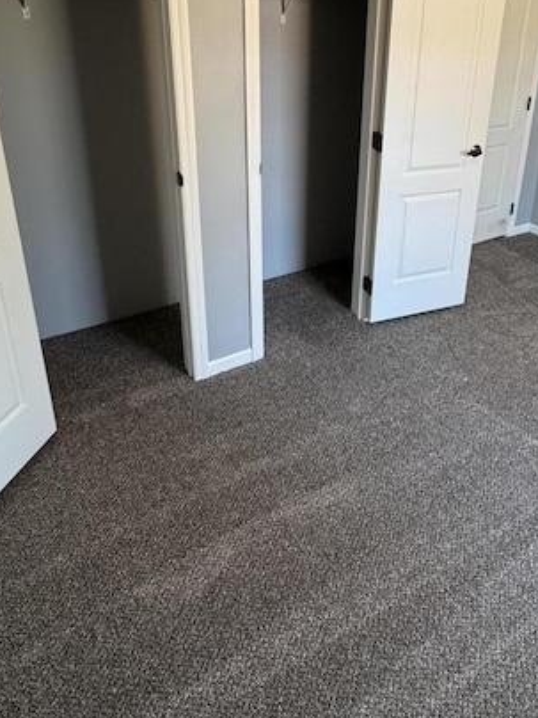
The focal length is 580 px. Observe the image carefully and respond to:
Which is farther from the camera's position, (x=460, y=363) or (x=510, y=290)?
(x=510, y=290)

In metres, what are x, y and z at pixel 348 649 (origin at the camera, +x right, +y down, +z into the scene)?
(0.26, 0.79, 1.84)

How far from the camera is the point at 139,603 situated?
6.64 ft

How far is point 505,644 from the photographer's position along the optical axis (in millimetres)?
1795

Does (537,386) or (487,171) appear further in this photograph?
(487,171)

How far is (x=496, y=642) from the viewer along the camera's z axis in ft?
5.91

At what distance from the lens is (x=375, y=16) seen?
7.61 ft

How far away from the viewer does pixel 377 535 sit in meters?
2.12

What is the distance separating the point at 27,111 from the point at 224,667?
227cm

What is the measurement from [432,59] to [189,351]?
1.74 m

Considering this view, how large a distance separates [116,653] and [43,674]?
173 millimetres

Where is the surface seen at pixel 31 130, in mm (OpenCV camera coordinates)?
(-1022, -1039, 2677)

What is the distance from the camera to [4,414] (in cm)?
232

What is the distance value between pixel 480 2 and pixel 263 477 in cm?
229

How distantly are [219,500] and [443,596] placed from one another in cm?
84

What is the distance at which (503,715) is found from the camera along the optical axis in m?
1.65

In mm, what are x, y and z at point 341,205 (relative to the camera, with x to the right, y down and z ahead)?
(481, -1006, 3613)

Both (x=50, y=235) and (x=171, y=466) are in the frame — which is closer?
(x=171, y=466)

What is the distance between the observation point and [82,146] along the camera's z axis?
9.19ft

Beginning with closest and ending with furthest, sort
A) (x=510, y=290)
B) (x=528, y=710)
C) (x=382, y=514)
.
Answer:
(x=528, y=710) < (x=382, y=514) < (x=510, y=290)

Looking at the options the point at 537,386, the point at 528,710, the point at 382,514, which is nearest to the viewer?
the point at 528,710

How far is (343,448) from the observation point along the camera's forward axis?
8.06 ft

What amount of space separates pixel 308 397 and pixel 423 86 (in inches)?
60.4
